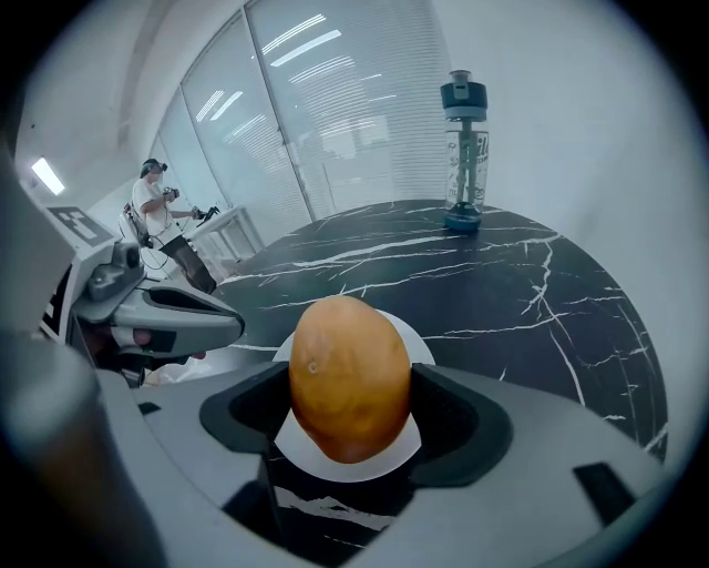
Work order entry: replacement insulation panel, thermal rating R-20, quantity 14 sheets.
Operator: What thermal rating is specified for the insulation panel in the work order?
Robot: The specified thermal rating is R-20.
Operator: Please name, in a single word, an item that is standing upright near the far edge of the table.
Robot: Bottle
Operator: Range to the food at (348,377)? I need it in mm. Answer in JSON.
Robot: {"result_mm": 62}
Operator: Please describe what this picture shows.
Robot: A gripper holds a rounded orange-yellow object above a white dish on a dark, white-veined table, while a person stands in the background of a bright room.
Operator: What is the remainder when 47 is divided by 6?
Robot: Five
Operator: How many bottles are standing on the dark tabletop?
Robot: One bottle
